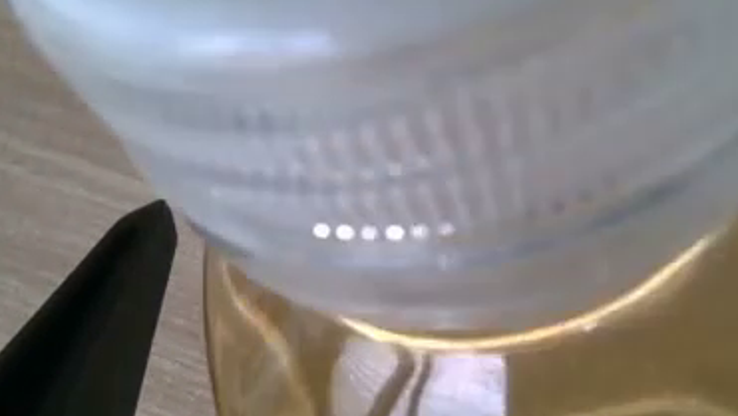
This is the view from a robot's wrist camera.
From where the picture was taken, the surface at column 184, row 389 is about 20 centimetres away.
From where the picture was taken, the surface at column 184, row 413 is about 20 centimetres away.
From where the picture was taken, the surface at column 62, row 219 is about 23 centimetres away.
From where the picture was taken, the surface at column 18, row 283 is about 22 centimetres away.
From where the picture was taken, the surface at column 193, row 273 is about 21 centimetres away.
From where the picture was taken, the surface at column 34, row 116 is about 24 centimetres away.
